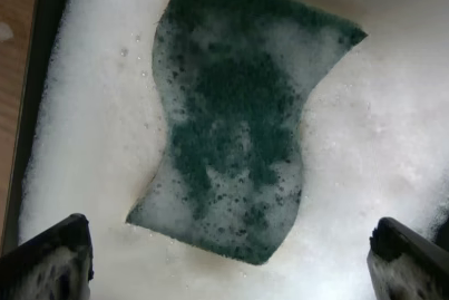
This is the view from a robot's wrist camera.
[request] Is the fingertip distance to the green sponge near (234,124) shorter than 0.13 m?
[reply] yes
